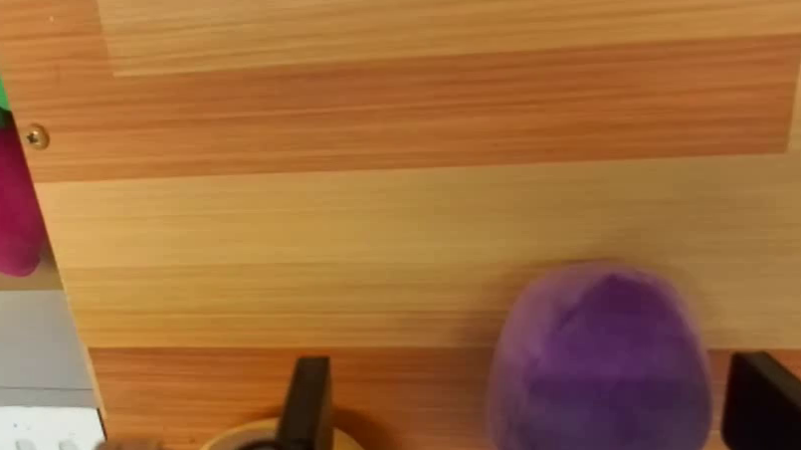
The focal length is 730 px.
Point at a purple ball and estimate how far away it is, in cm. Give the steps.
Position in the image: (598, 398)
Edges: (489, 388), (708, 388)
Apparent size = 708 - 489 = 219 px
True size ≈ 5.9 cm
Distance from the camera = focal length × true size / apparent size = 730 × 5.9 / 219 = 19.7 cm
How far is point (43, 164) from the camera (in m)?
0.23
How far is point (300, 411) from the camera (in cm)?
12.9
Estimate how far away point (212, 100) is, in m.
0.22
